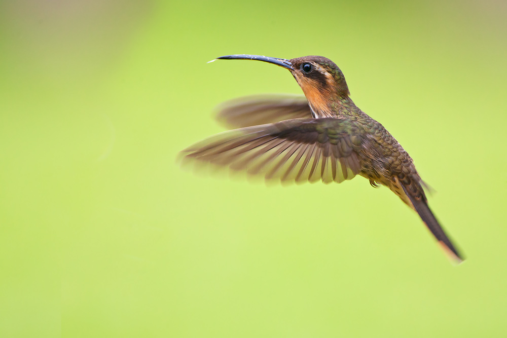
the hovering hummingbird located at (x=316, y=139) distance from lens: 25 cm
